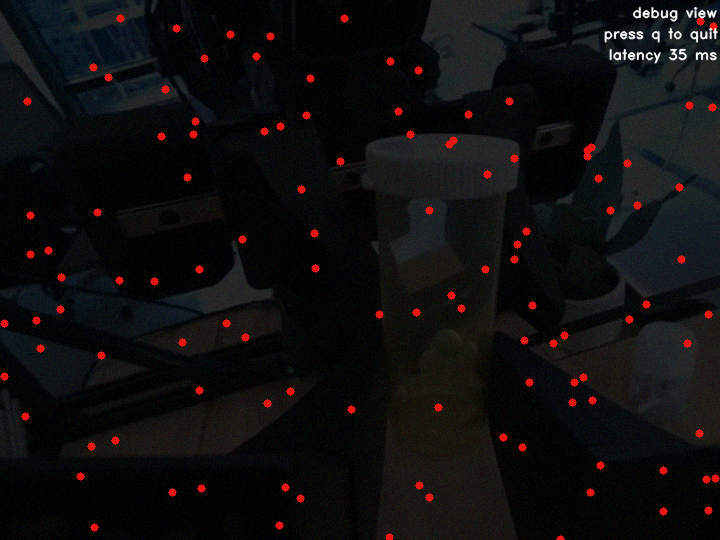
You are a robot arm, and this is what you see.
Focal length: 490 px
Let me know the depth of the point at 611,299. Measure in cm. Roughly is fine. 50 centimeters
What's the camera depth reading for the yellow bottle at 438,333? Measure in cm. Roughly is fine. 9 centimeters
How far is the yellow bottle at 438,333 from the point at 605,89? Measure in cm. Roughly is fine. 14 centimeters
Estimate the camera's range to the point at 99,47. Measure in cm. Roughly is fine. 323 centimeters
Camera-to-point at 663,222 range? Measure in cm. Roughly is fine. 200 centimeters
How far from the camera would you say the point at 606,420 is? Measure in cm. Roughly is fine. 6 centimeters
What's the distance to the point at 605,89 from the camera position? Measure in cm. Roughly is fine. 18 centimeters
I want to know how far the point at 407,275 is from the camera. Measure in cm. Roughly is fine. 9 centimeters
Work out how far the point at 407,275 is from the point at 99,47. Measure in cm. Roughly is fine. 385 centimeters
